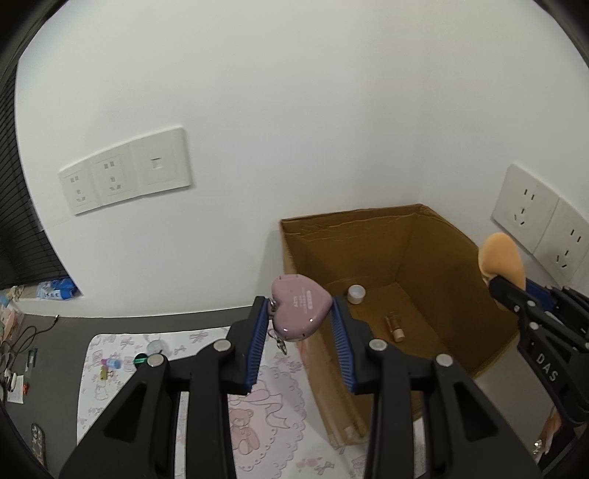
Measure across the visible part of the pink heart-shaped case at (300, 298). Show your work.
True span ≈ 3.6 cm
Opposite edges: (300, 274), (300, 341)
Span in pixels = 341 - 274 = 67 px
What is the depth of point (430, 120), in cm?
30.2
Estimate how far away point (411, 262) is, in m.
0.440
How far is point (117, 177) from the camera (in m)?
0.244
